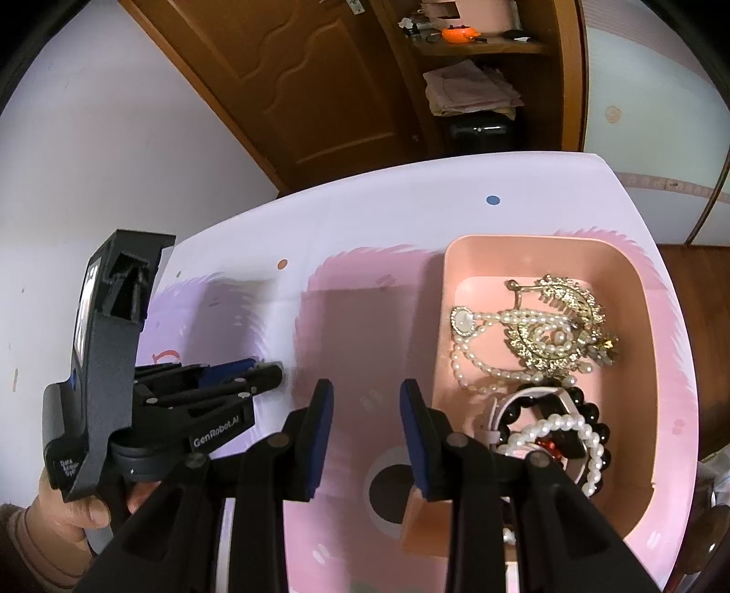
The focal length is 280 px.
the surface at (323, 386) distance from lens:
11.2cm.
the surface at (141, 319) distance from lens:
8.7cm.
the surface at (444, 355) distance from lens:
14.9cm.
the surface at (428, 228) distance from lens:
22.7cm.
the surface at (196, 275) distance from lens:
33.9cm.
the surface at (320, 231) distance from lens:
27.3cm.
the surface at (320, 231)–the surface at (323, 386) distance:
19.8cm.
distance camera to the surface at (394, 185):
26.4cm.
